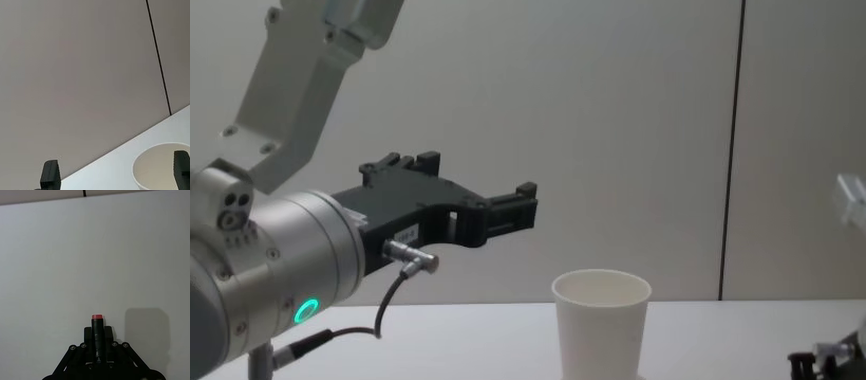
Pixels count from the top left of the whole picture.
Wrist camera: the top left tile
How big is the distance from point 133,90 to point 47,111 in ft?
0.574

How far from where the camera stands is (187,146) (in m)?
0.352

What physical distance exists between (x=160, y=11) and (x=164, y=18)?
17 mm

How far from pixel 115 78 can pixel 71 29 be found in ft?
0.417

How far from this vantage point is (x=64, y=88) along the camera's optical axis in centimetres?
49.1

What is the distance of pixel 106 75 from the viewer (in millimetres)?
522

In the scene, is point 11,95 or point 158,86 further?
point 158,86

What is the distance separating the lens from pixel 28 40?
0.442 m

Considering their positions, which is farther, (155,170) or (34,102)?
(34,102)

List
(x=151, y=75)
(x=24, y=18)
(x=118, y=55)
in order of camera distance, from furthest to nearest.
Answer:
(x=151, y=75)
(x=118, y=55)
(x=24, y=18)

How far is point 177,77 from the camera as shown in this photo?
1.972 feet

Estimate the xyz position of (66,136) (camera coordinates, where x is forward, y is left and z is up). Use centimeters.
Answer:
(51.8, 5.0, -7.3)

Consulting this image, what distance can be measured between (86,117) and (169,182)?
19.7 cm

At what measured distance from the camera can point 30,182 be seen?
50.9cm

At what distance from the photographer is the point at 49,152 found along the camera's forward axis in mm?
511

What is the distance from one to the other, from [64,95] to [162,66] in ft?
0.709

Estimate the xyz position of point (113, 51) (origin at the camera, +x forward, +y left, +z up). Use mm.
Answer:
(515, -34, 80)

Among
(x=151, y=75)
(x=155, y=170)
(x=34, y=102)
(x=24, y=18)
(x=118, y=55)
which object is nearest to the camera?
(x=155, y=170)

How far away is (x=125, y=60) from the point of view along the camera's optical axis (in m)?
0.531

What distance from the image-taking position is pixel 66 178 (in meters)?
0.528

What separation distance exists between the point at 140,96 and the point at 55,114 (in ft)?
0.583

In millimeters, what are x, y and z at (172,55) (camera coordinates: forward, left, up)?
(579, -160, 81)

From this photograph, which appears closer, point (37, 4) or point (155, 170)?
point (155, 170)
